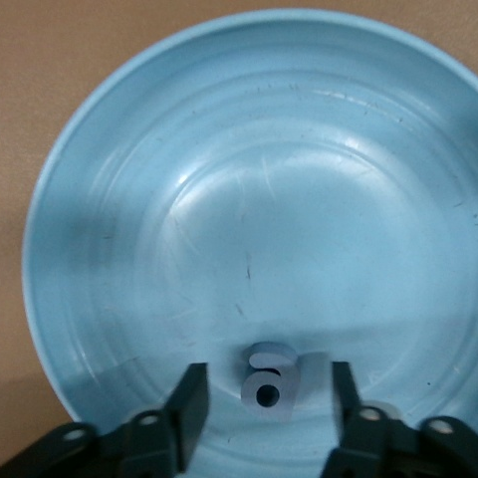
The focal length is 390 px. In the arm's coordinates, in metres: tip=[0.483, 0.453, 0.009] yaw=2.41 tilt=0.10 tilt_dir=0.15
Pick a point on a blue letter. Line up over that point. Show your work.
Blue letter: pixel (270, 374)
Going straight down, the gripper lands at: (268, 380)
Gap right in the picture ≈ 0.000 m
Gap up in the picture ≈ 0.003 m
Picture right, in the arm's axes = (cos(yaw), sin(yaw)) = (cos(2.41), sin(2.41)) = (-0.744, 0.668)
Picture up, in the arm's axes = (-sin(yaw), cos(yaw)) = (-0.668, -0.744)
Move = gap right × picture right + gap up × picture up = 0.000 × (-0.744, 0.668) + 0.003 × (-0.668, -0.744) = (-0.002, -0.002) m
New position = tip + move = (0.483, 0.453) + (-0.002, -0.002) = (0.481, 0.451) m
Length of the move = √((-0.002)² + (-0.002)²) = 0.003 m
Lined up already (within 0.02 m)? 0.003 < 0.02, so yes
